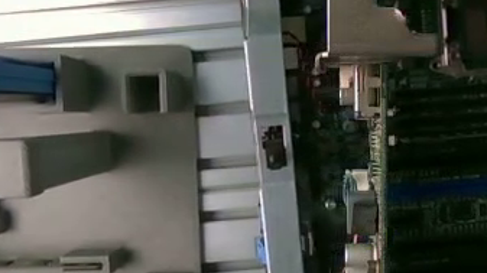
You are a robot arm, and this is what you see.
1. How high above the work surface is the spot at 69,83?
3 cm.
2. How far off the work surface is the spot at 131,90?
4 cm.
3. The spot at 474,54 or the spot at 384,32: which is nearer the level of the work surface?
The spot at 474,54.
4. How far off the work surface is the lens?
42 cm.
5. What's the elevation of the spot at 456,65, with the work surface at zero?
2 cm.
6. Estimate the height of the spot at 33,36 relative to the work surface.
0 cm.
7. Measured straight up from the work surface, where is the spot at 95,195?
0 cm.
